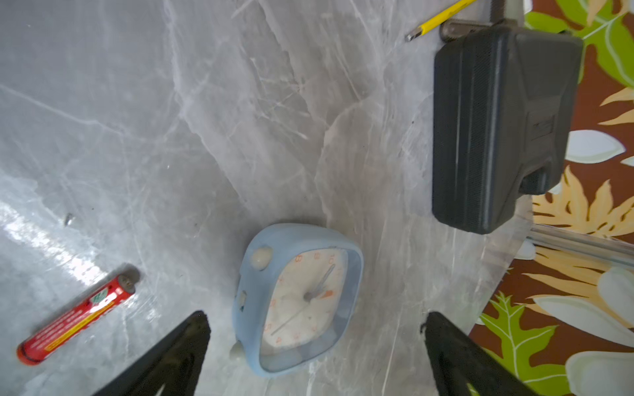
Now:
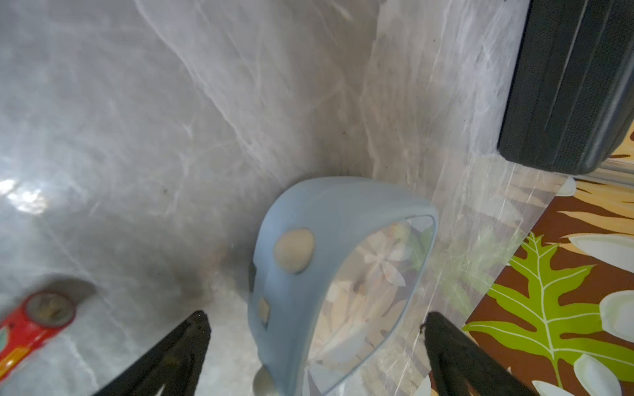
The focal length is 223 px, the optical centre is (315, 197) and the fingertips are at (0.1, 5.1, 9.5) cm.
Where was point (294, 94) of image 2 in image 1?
[273, 176]
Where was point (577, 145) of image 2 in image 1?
[474, 212]
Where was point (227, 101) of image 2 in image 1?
[236, 179]
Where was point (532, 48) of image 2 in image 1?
[439, 148]
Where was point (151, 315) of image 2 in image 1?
[171, 304]
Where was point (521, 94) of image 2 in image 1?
[438, 176]
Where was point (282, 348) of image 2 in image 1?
[250, 321]
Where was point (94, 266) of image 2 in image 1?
[150, 264]
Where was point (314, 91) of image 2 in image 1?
[285, 174]
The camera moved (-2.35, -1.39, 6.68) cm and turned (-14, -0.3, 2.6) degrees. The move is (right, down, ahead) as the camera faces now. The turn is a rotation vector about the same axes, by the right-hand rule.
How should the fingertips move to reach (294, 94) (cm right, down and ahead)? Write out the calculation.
In image 1: (273, 176)
Lens distortion: small, but non-square pixels can throw off triangulation
Depth by eye ≈ 9.4 cm
Right of the camera ≈ -0.9 cm
Down from the camera ≈ -4.0 cm
From the fingertips = (right, down, depth) − fingertips = (-0.9, -4.0, 9.4) − (0.1, 5.1, 9.5) = (-1.0, -9.1, -0.1) cm
Between the fingers? no
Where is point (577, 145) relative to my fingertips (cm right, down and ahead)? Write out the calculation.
In image 1: (474, 212)
Lens distortion: small
Corrected for the turn = (474, 212) rotated by (14, 0.3, -2.6) degrees = (478, 150)
Shift in x = 478 − 577 = -99 px
Pixels from centre = 478 − 315 = 163 px
Depth = (focal length × move right − pixels from centre × move ahead) / shift = (223 × (-2.35) − 163 × 6.68) / (-99) = (-524.05 − 1088.84) / (-99) = -1612.89 / (-99) = 16.3 cm
Right of the camera ≈ 19.2 cm
Down from the camera ≈ -3.6 cm
From the fingertips = (right, down, depth) − fingertips = (19.2, -3.6, 16.3) − (0.1, 5.1, 9.5) = (19.1, -8.7, 6.8) cm
Between the fingers? no
